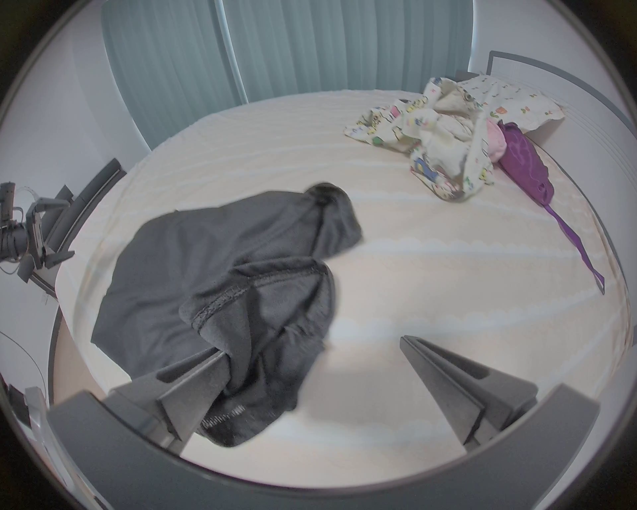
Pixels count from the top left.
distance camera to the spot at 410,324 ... 118 millimeters
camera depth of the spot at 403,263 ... 146 millimeters
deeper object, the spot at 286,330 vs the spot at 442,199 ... the spot at 442,199
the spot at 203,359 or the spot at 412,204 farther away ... the spot at 412,204
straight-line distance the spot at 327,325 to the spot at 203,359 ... 87 millimeters
